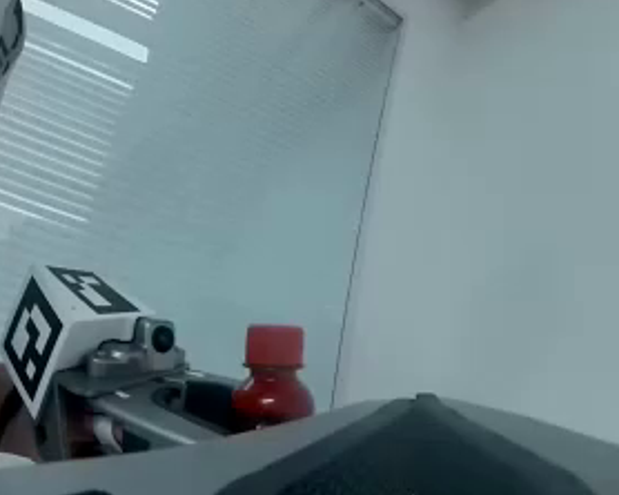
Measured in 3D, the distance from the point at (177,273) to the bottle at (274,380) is 69 centimetres.
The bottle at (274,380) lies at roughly 18 centimetres from the camera.
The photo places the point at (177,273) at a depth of 80 centimetres.
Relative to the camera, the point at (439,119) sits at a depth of 109 centimetres.
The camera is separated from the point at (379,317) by 102 centimetres.
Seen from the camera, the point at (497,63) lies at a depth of 89 centimetres.
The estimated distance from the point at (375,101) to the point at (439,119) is 26 centimetres.
